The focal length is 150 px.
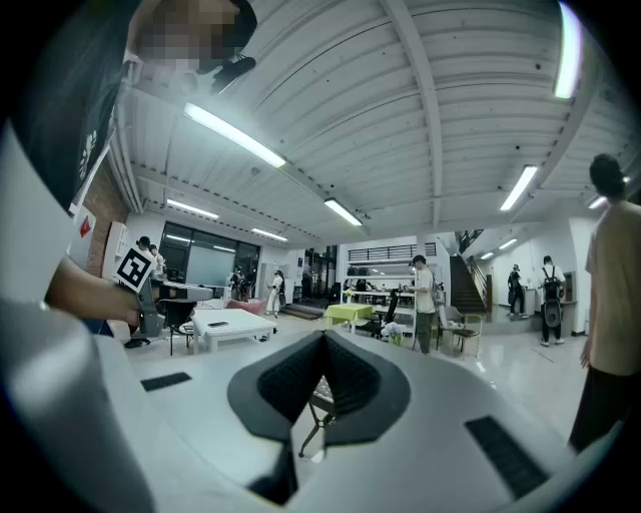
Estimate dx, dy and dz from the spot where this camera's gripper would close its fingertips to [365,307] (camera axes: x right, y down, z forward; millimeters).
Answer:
(798, 927, 2687)

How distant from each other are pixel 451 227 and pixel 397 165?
8.509ft

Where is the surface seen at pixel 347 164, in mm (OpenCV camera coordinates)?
(334, -1348, 2002)

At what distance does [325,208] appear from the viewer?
3.374m

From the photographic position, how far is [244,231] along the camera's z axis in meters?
5.126

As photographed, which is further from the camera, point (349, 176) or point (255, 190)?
point (255, 190)

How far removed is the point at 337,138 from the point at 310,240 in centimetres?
398.7

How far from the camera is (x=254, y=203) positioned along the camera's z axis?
3.198 meters

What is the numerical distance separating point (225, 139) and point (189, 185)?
5.448ft

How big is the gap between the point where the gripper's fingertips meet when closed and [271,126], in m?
2.117

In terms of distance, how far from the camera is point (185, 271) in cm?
372.4

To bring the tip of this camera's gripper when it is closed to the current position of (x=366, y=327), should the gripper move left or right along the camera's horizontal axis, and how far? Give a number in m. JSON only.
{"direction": "right", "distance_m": 0.771}

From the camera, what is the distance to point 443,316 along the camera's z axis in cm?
229.4

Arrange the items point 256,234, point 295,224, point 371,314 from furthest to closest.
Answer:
point 256,234 → point 295,224 → point 371,314

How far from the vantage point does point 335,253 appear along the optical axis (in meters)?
6.287

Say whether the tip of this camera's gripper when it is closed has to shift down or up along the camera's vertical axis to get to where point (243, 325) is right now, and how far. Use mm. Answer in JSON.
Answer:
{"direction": "down", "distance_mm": 511}

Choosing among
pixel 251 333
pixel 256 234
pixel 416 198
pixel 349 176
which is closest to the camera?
pixel 251 333

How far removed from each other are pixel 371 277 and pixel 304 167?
2.996 metres

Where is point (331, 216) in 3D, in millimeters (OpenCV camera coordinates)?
(172, -1011, 3760)

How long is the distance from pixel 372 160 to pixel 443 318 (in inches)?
117.36

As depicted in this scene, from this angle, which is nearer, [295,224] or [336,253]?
[295,224]

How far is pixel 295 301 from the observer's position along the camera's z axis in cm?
586.0

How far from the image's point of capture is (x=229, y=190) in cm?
264.2

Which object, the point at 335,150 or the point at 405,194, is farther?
the point at 405,194

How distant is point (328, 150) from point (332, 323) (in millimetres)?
2918

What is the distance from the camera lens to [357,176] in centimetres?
224.3

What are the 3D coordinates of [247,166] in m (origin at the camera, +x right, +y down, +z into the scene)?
(-1.209, -1.423, 2.034)
